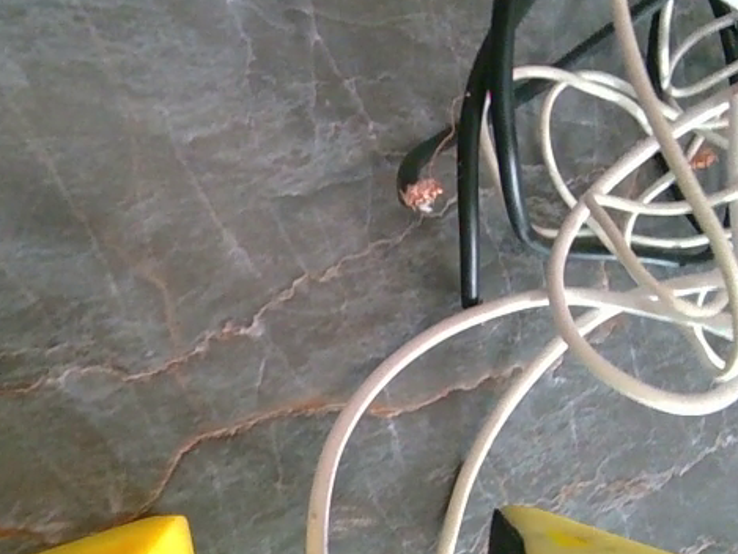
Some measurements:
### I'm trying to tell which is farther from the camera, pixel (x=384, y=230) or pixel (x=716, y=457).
Pixel (x=716, y=457).

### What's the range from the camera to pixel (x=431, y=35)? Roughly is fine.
11 cm.

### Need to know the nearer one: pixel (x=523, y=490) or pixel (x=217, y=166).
Pixel (x=217, y=166).

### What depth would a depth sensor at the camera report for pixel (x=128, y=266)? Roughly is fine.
9 cm.

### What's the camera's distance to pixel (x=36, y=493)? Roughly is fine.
8 cm.

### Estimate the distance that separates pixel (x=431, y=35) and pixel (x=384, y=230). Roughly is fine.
4 cm.

